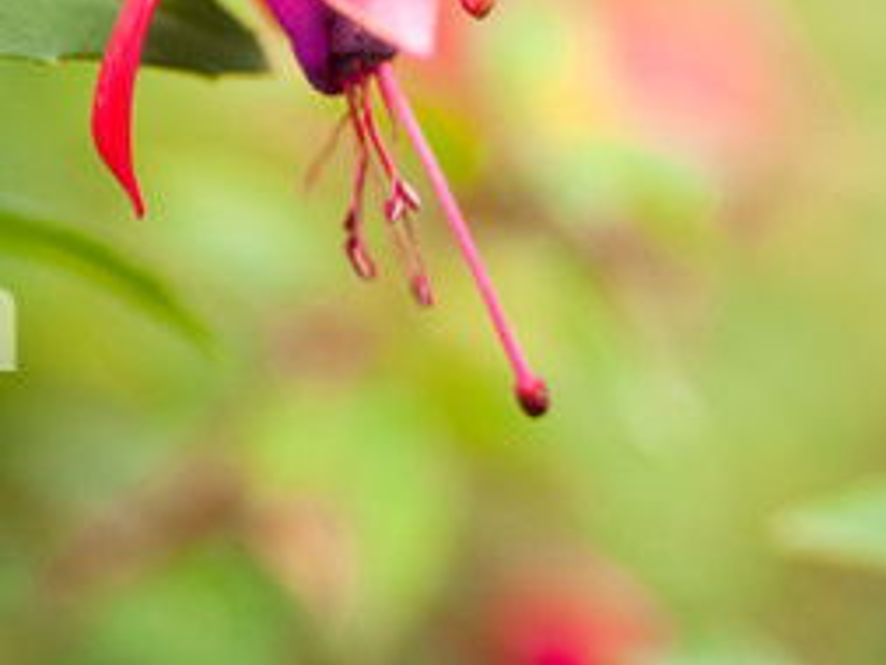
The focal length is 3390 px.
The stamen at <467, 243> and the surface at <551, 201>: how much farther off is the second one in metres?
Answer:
0.182
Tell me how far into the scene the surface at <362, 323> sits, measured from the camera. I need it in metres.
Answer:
0.423
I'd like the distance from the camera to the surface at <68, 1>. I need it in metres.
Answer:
0.249
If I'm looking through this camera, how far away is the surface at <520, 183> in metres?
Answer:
0.408
